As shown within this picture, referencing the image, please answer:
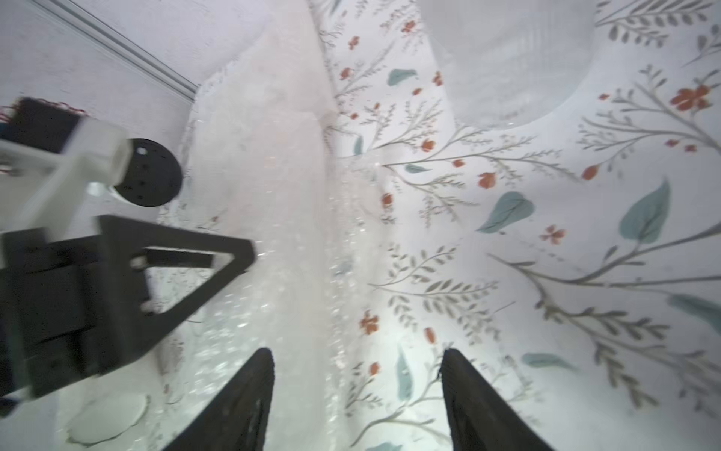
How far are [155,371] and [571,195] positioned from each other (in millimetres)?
495

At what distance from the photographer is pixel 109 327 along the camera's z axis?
11.3 centimetres

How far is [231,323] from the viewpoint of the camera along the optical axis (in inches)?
6.31

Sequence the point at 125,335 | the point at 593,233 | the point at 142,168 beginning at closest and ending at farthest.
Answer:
the point at 125,335 → the point at 593,233 → the point at 142,168

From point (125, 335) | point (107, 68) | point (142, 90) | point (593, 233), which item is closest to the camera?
point (125, 335)

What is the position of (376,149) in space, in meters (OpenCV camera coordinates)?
(0.018, -0.064, 0.241)

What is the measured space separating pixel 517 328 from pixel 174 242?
19.9cm

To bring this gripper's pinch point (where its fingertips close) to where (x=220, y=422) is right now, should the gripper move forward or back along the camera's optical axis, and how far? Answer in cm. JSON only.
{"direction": "back", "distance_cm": 3.3}

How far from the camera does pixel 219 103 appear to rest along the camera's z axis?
0.509m

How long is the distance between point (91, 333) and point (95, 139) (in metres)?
0.112

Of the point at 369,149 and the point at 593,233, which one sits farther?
the point at 369,149

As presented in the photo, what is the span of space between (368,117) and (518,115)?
0.441ft

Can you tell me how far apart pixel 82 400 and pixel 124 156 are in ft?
1.048

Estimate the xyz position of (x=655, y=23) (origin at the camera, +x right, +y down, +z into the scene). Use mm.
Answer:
(170, -105, 143)

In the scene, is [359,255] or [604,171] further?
[359,255]

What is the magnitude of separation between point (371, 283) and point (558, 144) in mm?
154

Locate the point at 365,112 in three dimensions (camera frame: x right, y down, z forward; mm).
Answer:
(9, -106, 263)

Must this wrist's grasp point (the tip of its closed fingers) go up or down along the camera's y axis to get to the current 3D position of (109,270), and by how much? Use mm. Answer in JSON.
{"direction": "up", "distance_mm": 30}

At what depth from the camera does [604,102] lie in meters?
0.148

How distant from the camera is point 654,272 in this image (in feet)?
0.392

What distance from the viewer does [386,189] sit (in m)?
0.222

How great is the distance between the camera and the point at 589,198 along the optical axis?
0.140 meters

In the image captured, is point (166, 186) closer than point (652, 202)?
No

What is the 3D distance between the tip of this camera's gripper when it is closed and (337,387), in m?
0.123

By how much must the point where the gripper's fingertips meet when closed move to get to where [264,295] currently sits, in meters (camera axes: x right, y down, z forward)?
(-0.064, -0.004, 0.075)

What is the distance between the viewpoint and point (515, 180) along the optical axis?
165mm

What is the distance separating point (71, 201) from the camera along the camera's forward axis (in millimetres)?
145
